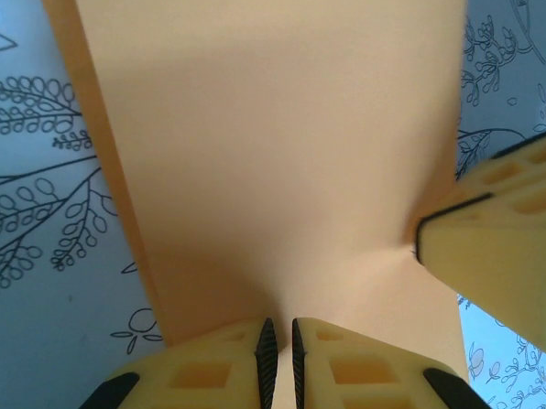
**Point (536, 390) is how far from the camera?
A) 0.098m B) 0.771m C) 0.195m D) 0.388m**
C

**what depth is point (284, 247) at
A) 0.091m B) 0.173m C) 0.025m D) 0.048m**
A

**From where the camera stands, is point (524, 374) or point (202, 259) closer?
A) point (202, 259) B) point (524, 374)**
A

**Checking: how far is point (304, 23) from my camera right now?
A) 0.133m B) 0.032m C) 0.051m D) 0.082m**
D

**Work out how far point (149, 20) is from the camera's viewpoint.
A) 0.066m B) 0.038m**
A

